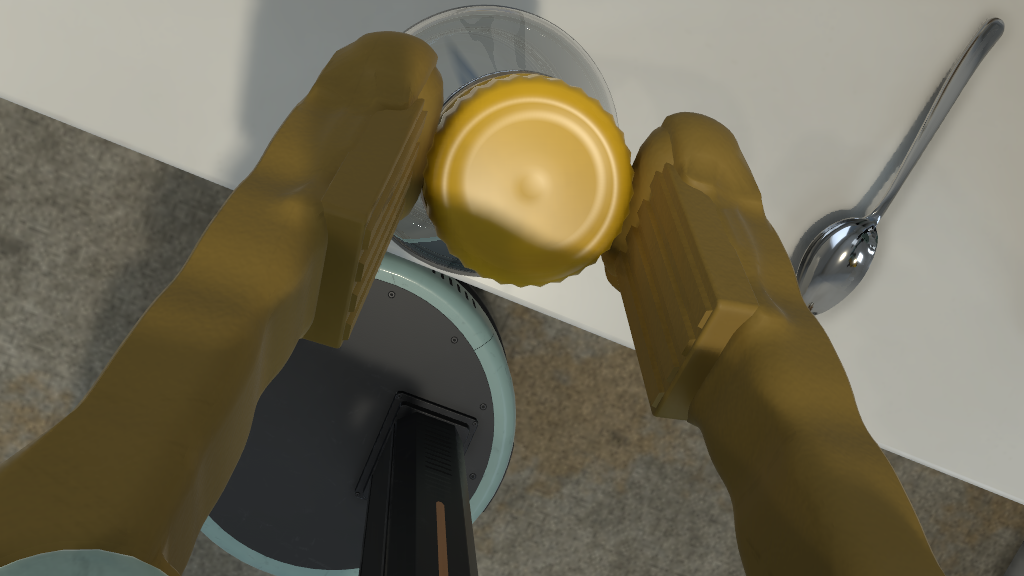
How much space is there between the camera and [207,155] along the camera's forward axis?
328mm

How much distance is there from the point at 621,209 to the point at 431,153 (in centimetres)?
2.9

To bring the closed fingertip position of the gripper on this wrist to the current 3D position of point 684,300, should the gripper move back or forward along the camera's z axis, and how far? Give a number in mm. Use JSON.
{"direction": "back", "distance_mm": 23}

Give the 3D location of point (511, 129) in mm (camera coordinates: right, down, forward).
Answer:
(0, -22, 122)

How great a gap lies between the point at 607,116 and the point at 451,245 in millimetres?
29

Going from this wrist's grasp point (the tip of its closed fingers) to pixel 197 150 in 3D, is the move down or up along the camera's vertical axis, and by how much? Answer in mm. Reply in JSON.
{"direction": "up", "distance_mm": 32}

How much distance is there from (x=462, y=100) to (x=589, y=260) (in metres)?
0.03

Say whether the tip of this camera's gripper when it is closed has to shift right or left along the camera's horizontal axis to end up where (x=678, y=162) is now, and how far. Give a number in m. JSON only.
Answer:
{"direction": "right", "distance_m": 0.021}

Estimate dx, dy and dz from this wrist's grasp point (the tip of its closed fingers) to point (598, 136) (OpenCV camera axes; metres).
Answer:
(0.010, -0.002, -0.011)

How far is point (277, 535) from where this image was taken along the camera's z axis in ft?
3.40

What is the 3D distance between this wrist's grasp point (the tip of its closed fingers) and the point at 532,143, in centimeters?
1.1

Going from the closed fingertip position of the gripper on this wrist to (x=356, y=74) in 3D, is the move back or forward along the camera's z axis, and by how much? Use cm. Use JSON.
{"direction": "back", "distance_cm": 2.0}

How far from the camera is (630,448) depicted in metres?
1.28

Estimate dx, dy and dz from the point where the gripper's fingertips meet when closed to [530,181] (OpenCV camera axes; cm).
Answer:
(0.0, 0.4, -1.0)

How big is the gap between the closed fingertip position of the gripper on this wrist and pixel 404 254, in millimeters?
216

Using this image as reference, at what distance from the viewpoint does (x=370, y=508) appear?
0.92 m

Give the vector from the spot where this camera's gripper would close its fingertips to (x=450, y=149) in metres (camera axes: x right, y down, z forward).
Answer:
(-0.011, 0.000, -0.012)

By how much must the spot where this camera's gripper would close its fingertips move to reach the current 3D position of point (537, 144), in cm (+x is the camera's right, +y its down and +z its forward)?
(0.1, -0.1, -1.1)

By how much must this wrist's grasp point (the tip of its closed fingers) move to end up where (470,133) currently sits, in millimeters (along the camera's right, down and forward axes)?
(-8, -2, -13)

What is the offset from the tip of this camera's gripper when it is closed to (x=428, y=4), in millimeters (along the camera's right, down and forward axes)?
(-34, -86, 190)
